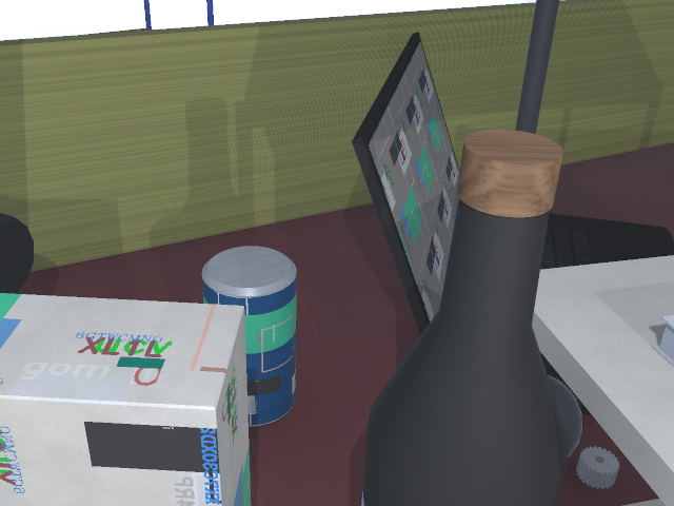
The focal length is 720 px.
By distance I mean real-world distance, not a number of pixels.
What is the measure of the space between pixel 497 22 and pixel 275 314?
53.2 centimetres

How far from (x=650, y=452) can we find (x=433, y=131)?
52.9 centimetres

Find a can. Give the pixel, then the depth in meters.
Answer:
(265, 323), 0.491 meters

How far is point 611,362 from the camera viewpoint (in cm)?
29.0

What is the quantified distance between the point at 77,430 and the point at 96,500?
1.31 inches

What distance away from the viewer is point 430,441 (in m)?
0.247

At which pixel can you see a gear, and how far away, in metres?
[597,467], 0.495 metres

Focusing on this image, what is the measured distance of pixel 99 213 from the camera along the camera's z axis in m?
0.725

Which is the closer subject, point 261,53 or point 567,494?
point 567,494

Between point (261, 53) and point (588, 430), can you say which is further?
point (261, 53)

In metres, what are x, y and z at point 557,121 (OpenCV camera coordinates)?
(0.299, -0.178, 0.976)

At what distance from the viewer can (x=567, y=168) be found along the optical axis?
39.75 inches

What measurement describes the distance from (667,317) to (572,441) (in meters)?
0.216

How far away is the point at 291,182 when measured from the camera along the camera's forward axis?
0.817 m

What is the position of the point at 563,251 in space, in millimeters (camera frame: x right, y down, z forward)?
(243, -2, 770)

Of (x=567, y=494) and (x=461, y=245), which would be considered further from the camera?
(x=567, y=494)

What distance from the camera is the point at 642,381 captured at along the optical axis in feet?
0.918

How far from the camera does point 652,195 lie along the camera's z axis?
937mm

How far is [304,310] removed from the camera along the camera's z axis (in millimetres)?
676
